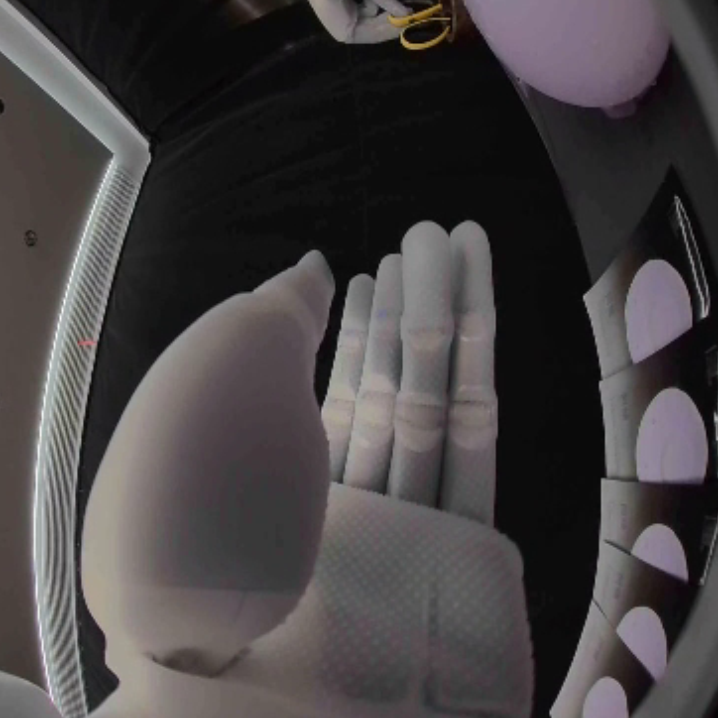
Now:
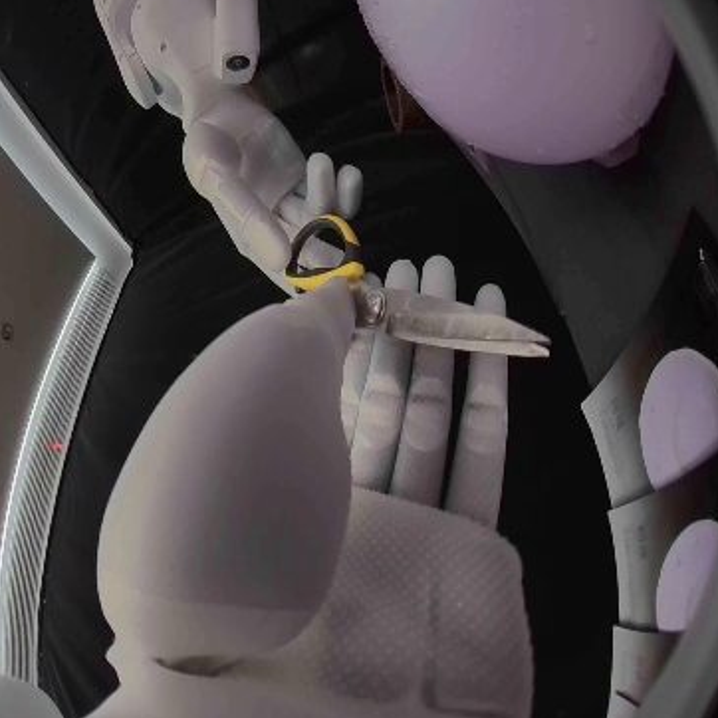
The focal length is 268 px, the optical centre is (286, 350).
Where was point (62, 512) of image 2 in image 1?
[94, 406]
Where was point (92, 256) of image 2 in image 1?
[109, 154]
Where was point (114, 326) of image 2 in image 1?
[135, 221]
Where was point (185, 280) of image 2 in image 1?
[210, 170]
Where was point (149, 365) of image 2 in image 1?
[178, 254]
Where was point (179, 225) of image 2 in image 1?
[200, 116]
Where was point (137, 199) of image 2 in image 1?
[155, 92]
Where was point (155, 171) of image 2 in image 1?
[174, 63]
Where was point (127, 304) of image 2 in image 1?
[149, 198]
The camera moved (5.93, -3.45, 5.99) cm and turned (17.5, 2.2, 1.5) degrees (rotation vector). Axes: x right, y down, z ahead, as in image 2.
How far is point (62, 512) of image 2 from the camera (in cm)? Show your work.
Same point in image 1: (94, 406)
Lens distortion: too large to triangulate
Depth ≈ 89.9 cm
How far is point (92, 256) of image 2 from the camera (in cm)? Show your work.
Same point in image 1: (109, 154)
Lens distortion: too large to triangulate
Depth ≈ 130.1 cm
